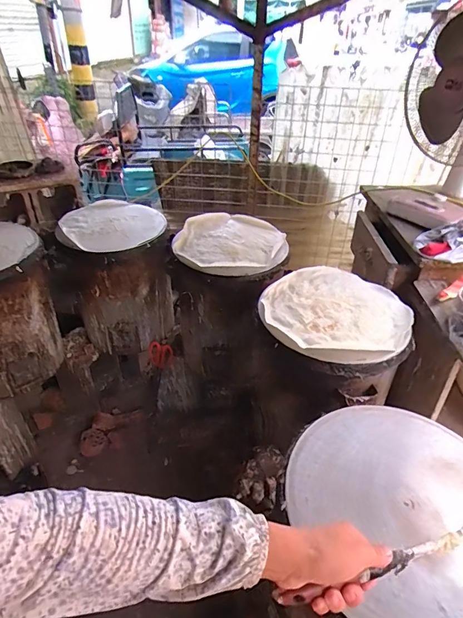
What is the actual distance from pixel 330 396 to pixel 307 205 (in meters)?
1.290

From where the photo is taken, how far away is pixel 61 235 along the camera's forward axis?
4.036ft

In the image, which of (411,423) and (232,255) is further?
(232,255)

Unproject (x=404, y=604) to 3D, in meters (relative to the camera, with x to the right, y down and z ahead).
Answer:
(0.222, 0.378, 0.484)

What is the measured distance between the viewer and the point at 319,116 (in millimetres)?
1738

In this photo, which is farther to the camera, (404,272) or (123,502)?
(404,272)

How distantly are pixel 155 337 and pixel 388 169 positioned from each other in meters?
1.326

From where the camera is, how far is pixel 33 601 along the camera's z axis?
31.3 centimetres

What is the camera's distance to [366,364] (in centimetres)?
83.0

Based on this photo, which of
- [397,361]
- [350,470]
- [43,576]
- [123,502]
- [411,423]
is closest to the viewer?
[43,576]

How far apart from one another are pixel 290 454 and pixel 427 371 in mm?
589

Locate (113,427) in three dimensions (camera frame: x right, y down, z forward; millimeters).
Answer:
(-494, 496, 1588)

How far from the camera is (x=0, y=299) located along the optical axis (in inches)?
42.38

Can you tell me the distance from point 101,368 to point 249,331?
0.833 metres

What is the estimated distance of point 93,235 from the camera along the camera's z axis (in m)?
1.231

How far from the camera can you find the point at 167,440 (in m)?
1.580

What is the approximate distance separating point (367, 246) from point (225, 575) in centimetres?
114.6

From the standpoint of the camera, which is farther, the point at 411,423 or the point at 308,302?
the point at 308,302

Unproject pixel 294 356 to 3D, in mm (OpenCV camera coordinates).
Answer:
(148, 110, 884)

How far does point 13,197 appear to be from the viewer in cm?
147.3

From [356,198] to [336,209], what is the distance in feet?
0.347

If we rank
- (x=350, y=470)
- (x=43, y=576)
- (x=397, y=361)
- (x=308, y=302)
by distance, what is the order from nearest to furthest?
1. (x=43, y=576)
2. (x=350, y=470)
3. (x=397, y=361)
4. (x=308, y=302)

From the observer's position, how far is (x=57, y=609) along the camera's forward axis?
1.092 feet
